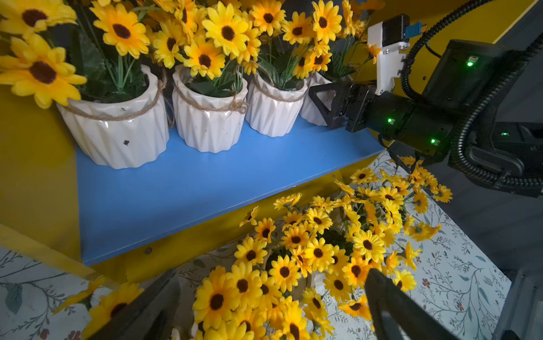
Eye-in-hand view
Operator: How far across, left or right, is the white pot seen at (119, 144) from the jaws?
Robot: Just about 15.2 cm to the left.
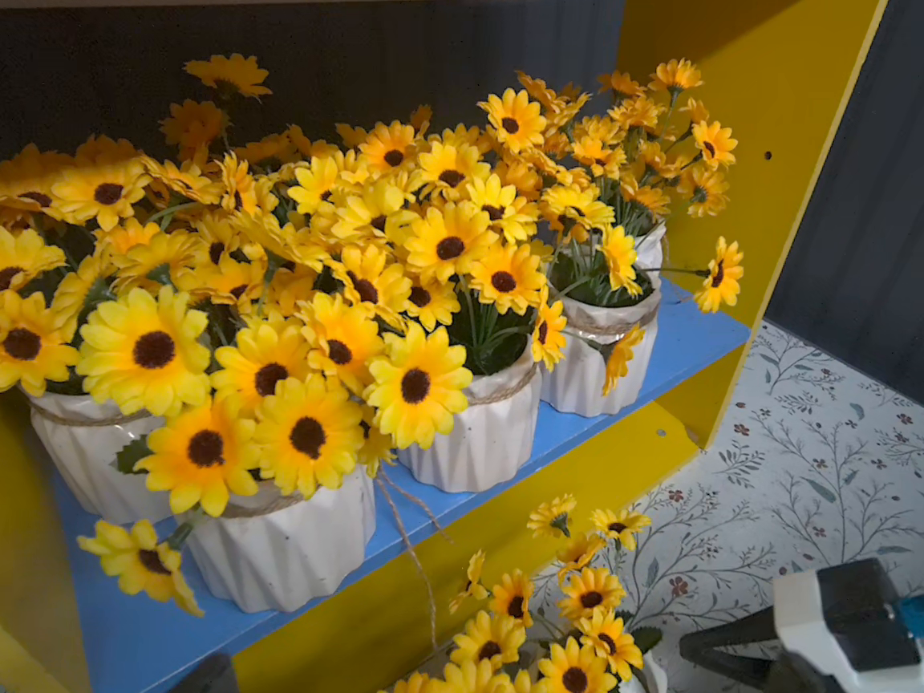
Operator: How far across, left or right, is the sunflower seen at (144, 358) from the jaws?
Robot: Just about 10.8 cm to the left.
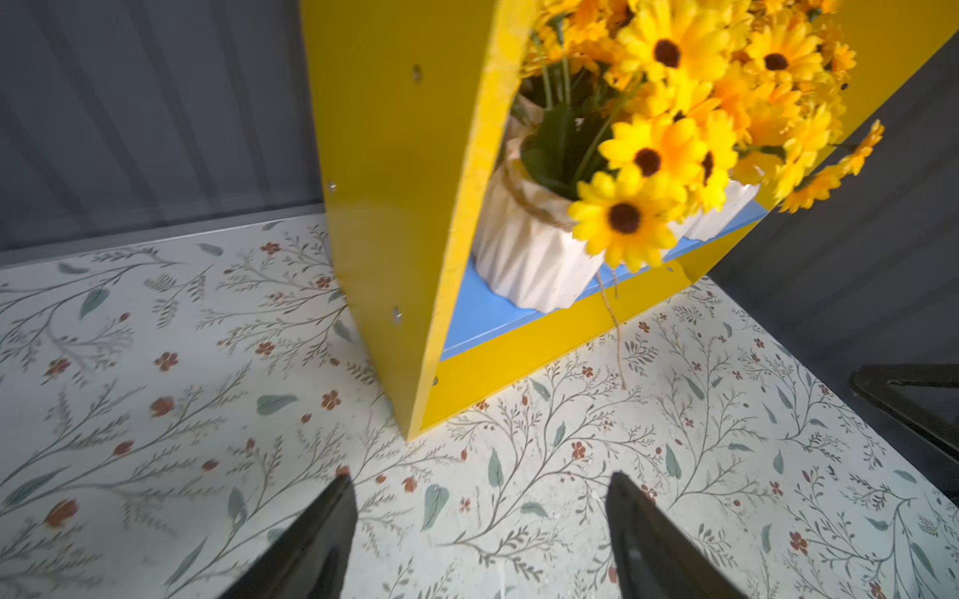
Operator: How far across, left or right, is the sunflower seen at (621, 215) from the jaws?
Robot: Just about 5.0 cm to the right.
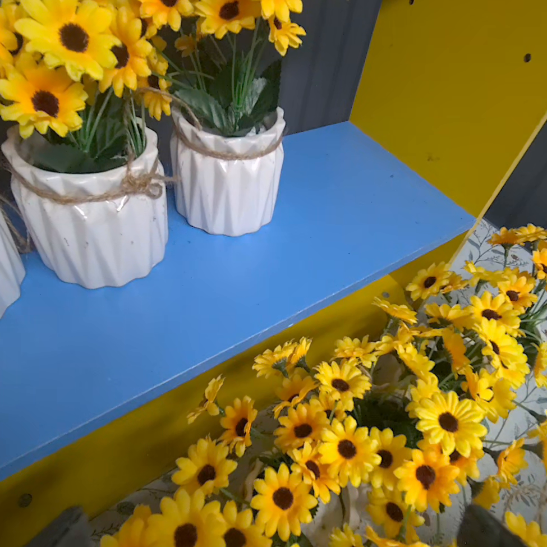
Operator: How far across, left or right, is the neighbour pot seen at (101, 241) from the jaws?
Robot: Just about 10.6 cm to the left.
